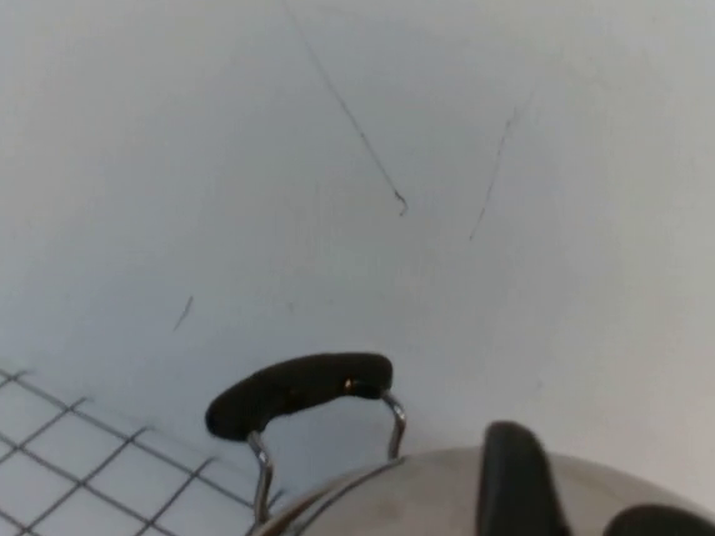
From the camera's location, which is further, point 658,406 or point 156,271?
point 156,271

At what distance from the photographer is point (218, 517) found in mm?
434

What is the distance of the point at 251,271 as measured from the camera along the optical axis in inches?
15.83

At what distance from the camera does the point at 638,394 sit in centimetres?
32.9

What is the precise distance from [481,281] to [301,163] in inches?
4.02

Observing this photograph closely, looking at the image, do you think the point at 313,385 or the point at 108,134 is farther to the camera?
the point at 108,134

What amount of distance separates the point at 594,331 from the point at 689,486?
0.260ft

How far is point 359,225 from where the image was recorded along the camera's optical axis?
0.361 metres

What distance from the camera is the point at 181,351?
1.460 ft

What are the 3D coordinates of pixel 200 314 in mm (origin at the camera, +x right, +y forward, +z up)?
(-89, 429, -26)

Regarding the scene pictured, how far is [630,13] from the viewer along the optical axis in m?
0.281

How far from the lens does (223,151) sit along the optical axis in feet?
1.261

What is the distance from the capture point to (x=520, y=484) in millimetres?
94

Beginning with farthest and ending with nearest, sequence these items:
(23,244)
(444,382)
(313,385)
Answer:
(23,244) → (444,382) → (313,385)

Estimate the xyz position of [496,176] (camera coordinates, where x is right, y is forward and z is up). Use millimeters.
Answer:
(59, 323, 39)

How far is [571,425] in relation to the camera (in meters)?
0.348

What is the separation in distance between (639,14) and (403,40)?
3.64 inches

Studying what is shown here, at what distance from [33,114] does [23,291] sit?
12.0 centimetres

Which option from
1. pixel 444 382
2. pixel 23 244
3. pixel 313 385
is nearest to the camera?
pixel 313 385

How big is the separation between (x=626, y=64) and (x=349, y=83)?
11.6 cm

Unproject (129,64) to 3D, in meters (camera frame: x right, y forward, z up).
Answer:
(-0.118, 0.392, 0.105)

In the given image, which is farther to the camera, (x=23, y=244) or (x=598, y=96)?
(x=23, y=244)

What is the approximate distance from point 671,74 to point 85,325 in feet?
1.175
